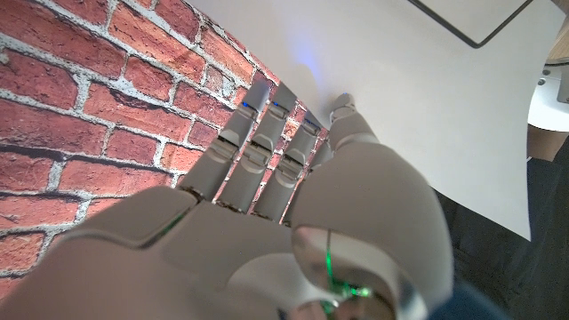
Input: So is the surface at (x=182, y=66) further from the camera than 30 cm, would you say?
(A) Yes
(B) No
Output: A
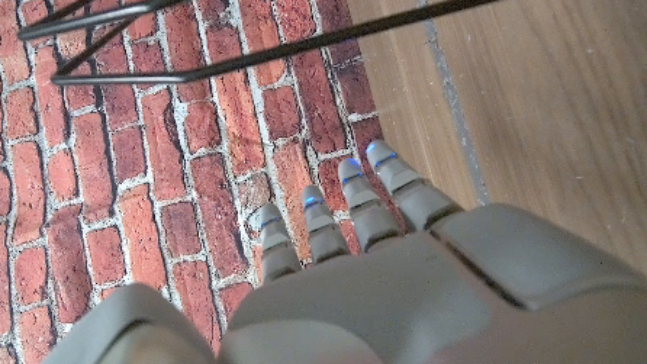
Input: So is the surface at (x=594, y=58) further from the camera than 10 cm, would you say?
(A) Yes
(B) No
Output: A
